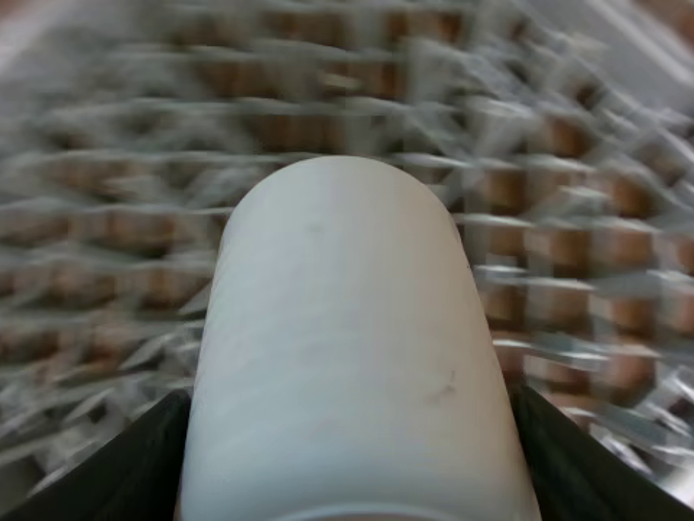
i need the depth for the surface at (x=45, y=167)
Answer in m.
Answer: 0.331 m.
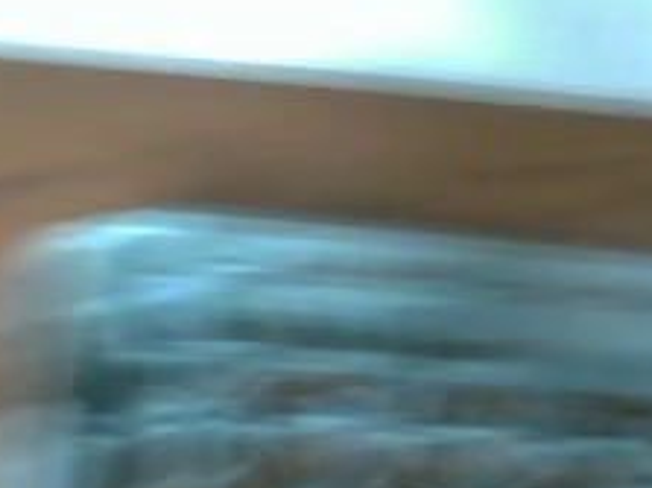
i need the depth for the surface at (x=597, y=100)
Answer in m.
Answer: 0.454 m.
